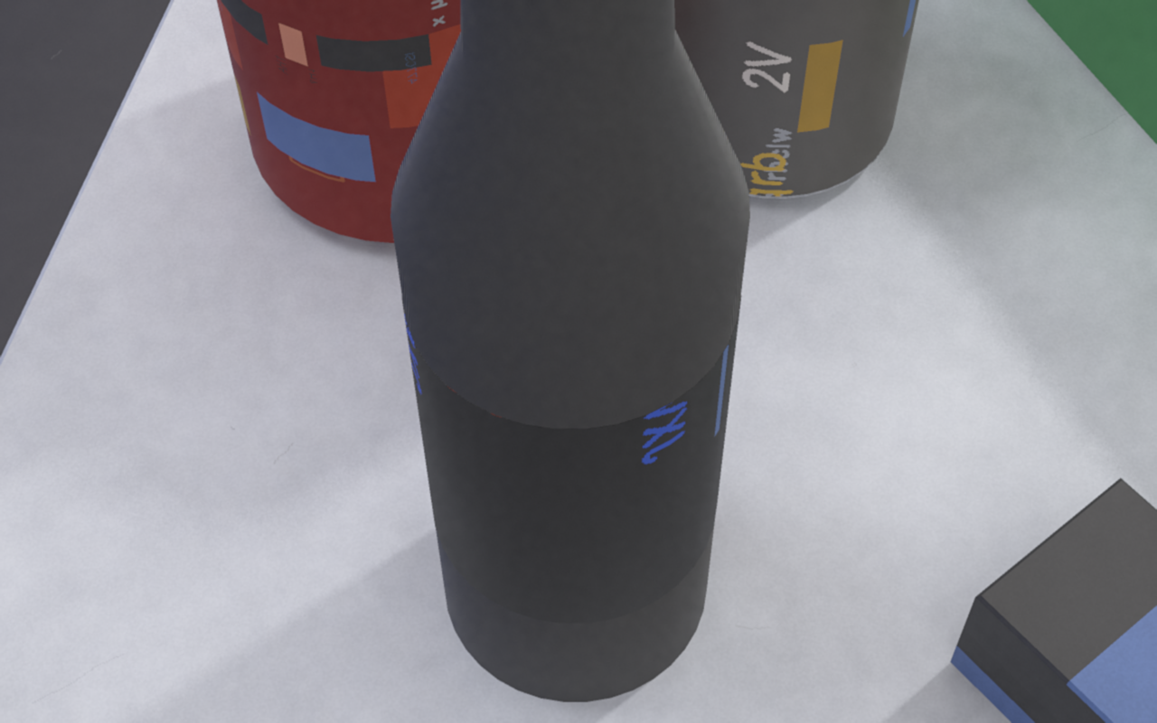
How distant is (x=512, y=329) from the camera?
0.961ft

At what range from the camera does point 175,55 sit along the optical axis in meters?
0.516

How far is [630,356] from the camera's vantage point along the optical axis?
0.977 feet

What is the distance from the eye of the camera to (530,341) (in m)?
0.294

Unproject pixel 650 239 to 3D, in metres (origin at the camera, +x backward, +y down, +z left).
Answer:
(-0.285, -0.019, -0.011)

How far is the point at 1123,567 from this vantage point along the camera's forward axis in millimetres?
389

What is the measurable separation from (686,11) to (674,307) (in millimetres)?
165

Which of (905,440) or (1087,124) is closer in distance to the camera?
(905,440)

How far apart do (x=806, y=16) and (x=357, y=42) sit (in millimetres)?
102

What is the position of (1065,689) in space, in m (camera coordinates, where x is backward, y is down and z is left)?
(-0.377, 0.066, -0.099)

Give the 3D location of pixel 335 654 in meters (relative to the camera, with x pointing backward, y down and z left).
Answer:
(-0.416, 0.066, 0.054)

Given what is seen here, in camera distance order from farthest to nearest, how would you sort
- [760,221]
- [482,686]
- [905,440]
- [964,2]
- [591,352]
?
[964,2], [760,221], [905,440], [482,686], [591,352]

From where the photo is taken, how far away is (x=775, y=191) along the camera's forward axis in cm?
47.9

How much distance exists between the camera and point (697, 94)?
0.286 meters

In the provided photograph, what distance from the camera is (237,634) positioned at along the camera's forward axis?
41.9 centimetres

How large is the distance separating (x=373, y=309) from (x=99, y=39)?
0.955 metres

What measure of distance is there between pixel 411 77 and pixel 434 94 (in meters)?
0.131

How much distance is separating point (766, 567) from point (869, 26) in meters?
0.128

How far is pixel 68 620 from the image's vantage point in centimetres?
42.1

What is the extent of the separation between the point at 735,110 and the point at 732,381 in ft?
0.218

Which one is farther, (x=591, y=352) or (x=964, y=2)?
(x=964, y=2)

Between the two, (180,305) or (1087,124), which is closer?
(180,305)

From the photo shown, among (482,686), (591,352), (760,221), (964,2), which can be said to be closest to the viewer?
(591,352)
